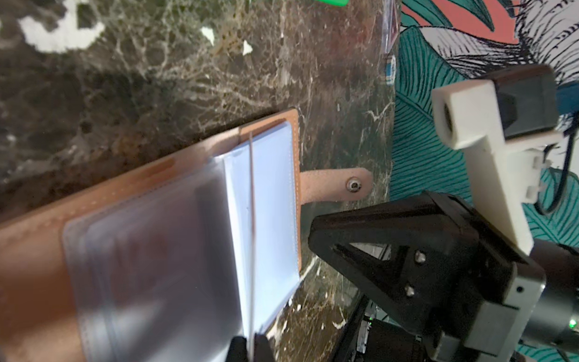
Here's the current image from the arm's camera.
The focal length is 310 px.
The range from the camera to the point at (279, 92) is 17.8 centimeters.
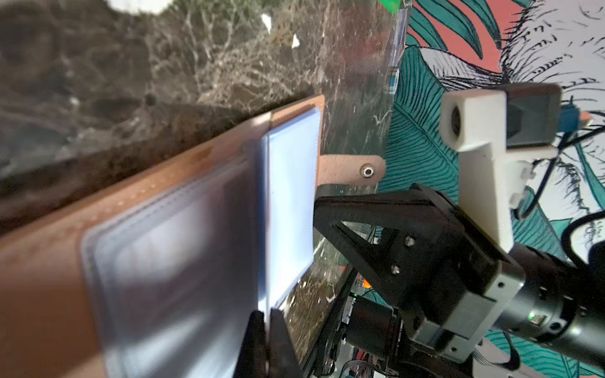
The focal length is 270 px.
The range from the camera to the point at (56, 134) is 4.7 centimeters.
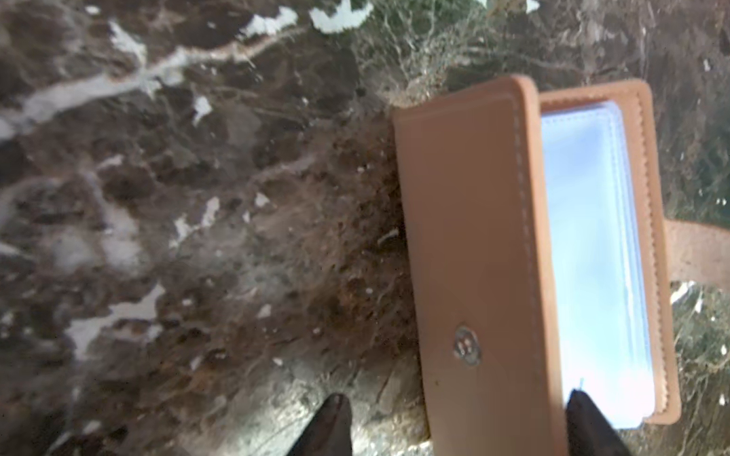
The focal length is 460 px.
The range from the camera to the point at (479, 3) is 15.9 centimeters.
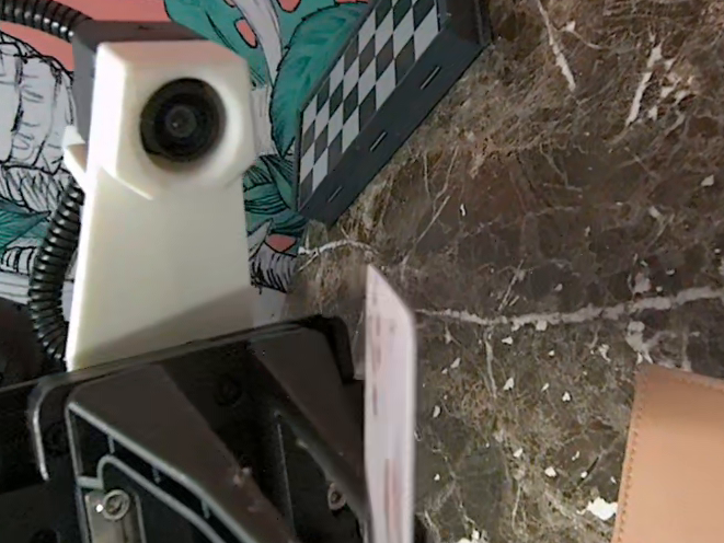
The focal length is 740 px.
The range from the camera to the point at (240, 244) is 20.6 centimeters.
